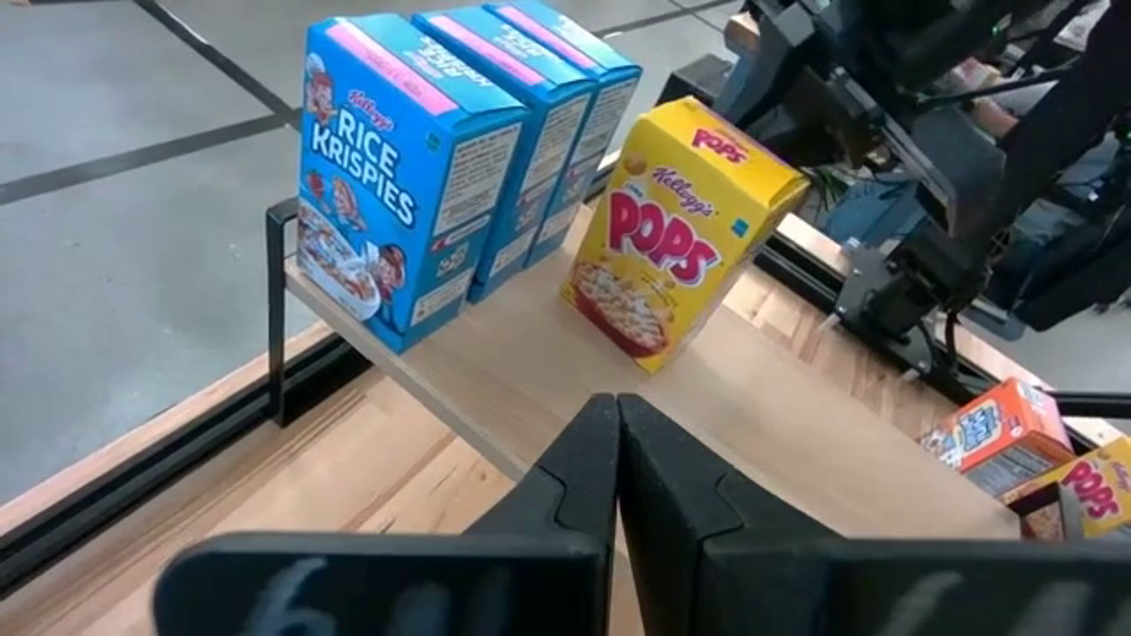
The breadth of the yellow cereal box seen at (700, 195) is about 2.9 inches.
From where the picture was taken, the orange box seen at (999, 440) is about 19.1 inches away.
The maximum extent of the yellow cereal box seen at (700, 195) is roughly 4.7 inches.
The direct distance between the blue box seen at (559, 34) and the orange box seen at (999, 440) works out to 19.4 inches.
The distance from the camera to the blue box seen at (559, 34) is 10.6 inches.
